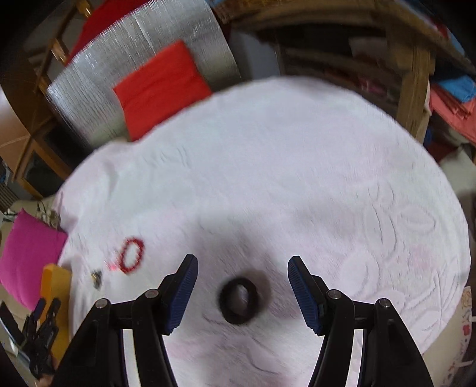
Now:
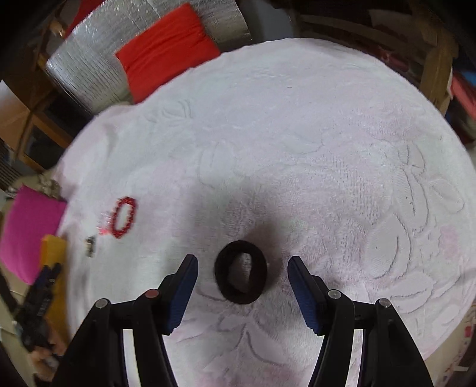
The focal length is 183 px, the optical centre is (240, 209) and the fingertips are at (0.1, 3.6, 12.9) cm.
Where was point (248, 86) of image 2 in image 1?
[238, 135]
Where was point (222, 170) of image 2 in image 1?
[219, 218]
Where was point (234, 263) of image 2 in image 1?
[232, 293]
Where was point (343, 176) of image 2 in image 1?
[319, 219]
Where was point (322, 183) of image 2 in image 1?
[303, 226]
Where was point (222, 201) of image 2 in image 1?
[220, 244]
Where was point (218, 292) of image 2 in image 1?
[221, 317]
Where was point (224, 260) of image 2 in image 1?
[224, 292]
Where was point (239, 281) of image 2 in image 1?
[237, 307]
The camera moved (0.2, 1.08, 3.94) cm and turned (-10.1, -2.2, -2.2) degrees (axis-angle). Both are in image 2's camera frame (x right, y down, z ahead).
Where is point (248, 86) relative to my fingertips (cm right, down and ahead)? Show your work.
In image 1: (238, 135)
Lens distortion: too large to triangulate
Depth ≈ 24.6 cm
Right of the camera ≈ 1.2 cm
Down from the camera ≈ -19.8 cm
From the fingertips = (right, down, depth) - fingertips = (1.2, -19.8, 24.6) - (0.1, 3.6, 12.9) = (1.1, -23.4, 11.7) cm
Between the fingers? no
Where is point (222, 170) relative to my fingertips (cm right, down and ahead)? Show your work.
In image 1: (219, 218)
Lens distortion: small
Without the rotation = (219, 218) rotated by (10.1, 2.2, 2.2) degrees = (226, 185)
Shift in y = 185 - 170 = 15 px
Pixels from centre = 185 - 209 = -24 px
Depth = (focal length * move down - pixels from centre * move ahead) / shift = (183 * 1.08 - (-24) * 3.94) / 15 = (197.64 - (-94.56)) / 15 = 292.2 / 15 = 19.5 cm
Right of the camera ≈ -2.0 cm
Down from the camera ≈ -4.3 cm
From the fingertips = (right, down, depth) - fingertips = (-2.0, -4.3, 19.5) - (0.1, 3.6, 12.9) = (-2.1, -7.9, 6.6) cm
Between the fingers? no
